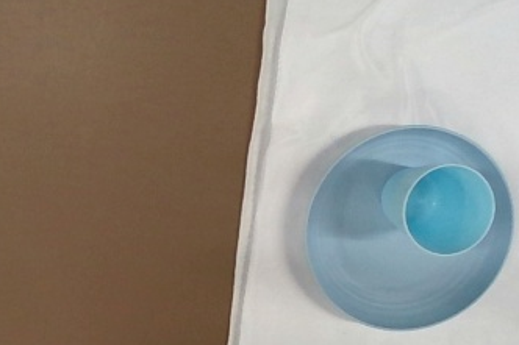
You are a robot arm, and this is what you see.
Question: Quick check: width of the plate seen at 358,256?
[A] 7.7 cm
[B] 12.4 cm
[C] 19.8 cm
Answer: C

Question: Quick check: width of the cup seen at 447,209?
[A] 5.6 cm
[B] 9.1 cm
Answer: B

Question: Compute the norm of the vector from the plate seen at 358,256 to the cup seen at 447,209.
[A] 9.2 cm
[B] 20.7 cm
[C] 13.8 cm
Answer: A

